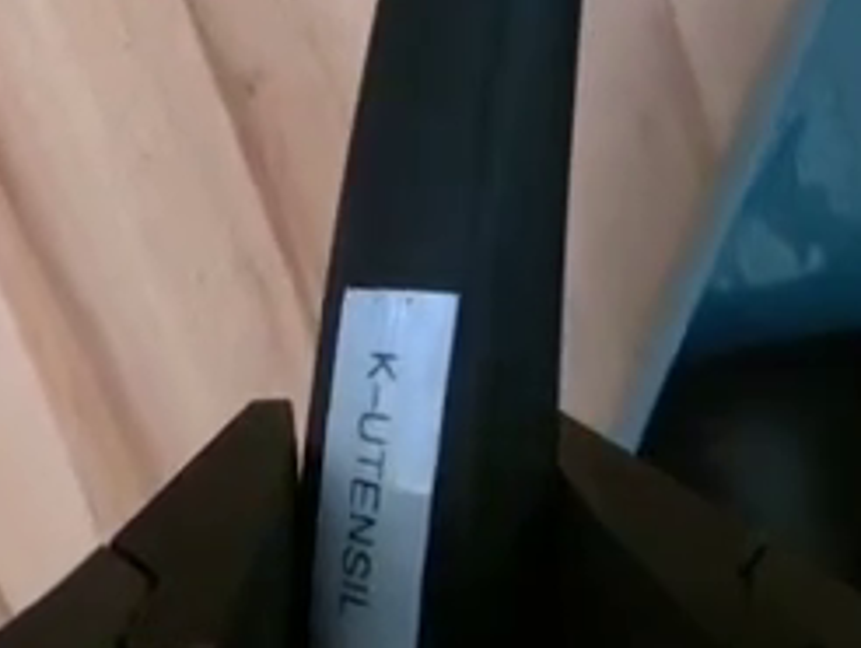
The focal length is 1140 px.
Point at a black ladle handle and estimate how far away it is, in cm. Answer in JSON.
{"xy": [428, 453], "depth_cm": 8.4}
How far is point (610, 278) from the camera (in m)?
0.36
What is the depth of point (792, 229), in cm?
34.8
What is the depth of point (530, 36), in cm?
8.8
